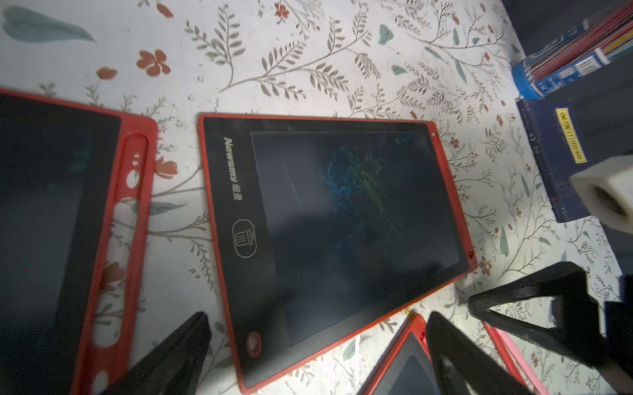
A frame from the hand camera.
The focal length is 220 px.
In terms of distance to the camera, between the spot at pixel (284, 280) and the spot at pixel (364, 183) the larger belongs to the spot at pixel (364, 183).
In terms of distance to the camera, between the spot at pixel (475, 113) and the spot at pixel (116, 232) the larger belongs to the spot at pixel (475, 113).
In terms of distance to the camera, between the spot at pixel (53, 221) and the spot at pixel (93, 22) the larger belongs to the spot at pixel (93, 22).
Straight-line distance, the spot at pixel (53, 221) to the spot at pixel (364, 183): 7 in.
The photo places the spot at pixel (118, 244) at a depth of 4 in.
